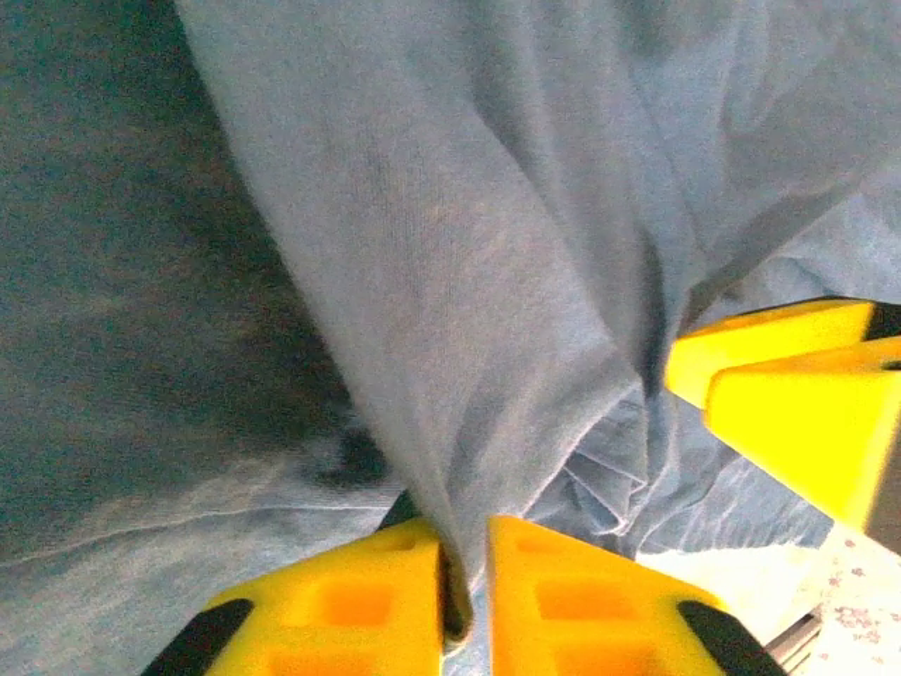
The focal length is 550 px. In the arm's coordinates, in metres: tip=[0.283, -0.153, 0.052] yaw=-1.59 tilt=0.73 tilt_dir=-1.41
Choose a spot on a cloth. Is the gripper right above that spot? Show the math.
Cloth: pixel (504, 193)
Where the gripper would land: (349, 457)
Error right in the picture ≈ 0.040 m
Error up in the picture ≈ 0.054 m
Picture right, in the arm's axes = (cos(yaw), sin(yaw)) = (cos(-1.59), sin(-1.59)) = (-0.019, -1.000)
Picture up, in the arm's axes = (-sin(yaw), cos(yaw)) = (1.000, -0.019)
Move = error right * picture right + error up * picture up = 0.040 * (-0.019, -1.000) + 0.054 * (1.000, -0.019) = (0.053, -0.041) m
Target = tip + move = (0.283, -0.153) + (0.053, -0.041) = (0.336, -0.194) m
Distance to move = sqrt(0.053^2 + (-0.041)^2) = 0.067 m
Lined up (within 0.02 m)? 0.067 >= 0.02, so no
